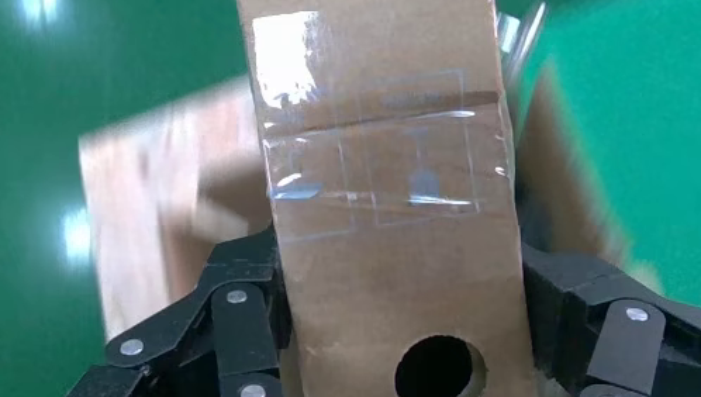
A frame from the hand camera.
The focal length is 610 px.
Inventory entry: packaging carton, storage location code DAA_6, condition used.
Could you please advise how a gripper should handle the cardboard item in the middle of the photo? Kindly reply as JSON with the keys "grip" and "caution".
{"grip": "Hold it by two opposite sides with gentle, even pressure", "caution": "Avoid squeezing hard enough to crush the cardboard"}
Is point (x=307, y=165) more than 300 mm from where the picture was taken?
no
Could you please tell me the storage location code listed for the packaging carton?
The storage location code listed for the packaging carton is DAA_6.
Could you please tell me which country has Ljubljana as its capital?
Ljubljana is the capital of Slovenia.
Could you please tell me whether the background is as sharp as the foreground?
No, the objects in the background are noticeably blurred compared with the foreground.
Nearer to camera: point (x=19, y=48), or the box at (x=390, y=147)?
the box at (x=390, y=147)
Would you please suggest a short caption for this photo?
Taped cardboard box between black gripper fingers
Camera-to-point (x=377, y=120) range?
137 mm
